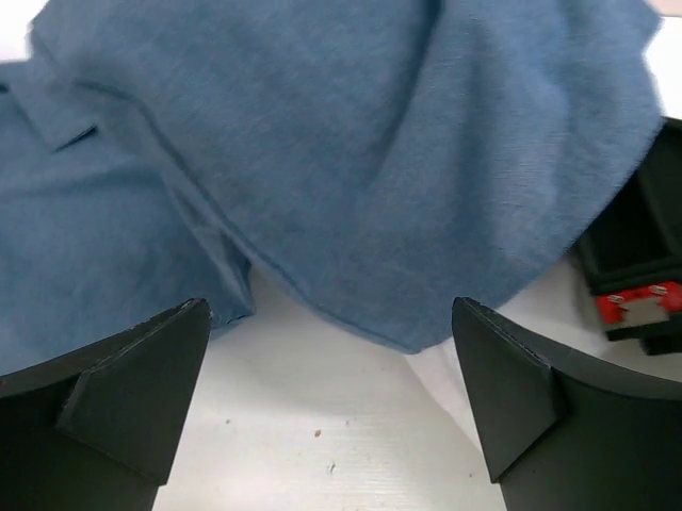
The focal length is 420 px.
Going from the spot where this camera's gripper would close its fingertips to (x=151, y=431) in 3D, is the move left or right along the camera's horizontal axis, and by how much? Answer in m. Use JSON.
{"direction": "left", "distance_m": 0.045}

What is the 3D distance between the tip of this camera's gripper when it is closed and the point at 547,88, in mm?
118

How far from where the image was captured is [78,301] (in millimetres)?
335

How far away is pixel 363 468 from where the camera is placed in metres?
0.318

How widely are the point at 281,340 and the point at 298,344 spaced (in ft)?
0.048

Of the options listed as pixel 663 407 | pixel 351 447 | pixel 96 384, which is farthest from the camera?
pixel 351 447

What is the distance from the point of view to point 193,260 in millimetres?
349

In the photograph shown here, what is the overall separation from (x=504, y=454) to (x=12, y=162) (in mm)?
447

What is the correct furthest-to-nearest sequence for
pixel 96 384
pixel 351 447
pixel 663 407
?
pixel 351 447, pixel 96 384, pixel 663 407

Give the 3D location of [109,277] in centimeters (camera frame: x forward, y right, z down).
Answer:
(34.3, -19.5, 1.3)

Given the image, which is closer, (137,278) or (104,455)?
(104,455)

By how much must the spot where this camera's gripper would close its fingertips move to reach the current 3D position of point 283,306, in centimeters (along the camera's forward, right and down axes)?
(20.7, -4.5, 2.2)

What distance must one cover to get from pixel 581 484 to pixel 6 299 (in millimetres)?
402

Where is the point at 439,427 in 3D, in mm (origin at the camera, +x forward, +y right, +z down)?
(333, 77, 133)

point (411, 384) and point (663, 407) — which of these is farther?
point (411, 384)

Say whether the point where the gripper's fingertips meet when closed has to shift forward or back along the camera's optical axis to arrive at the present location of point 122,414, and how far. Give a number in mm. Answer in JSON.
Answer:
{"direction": "back", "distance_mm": 55}

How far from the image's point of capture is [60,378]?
79 mm

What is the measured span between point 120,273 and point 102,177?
90 mm

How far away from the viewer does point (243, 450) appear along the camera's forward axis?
31.5 cm

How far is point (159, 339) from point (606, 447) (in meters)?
0.104

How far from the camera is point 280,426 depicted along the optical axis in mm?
323

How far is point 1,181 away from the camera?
14.10 inches

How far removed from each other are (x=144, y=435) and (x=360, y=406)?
0.249m

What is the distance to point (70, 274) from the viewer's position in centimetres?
34.1

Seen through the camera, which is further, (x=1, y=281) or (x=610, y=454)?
(x=1, y=281)

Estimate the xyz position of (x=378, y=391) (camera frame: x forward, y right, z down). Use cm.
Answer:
(33.9, 2.8, 10.6)

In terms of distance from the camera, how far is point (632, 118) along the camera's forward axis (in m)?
0.150
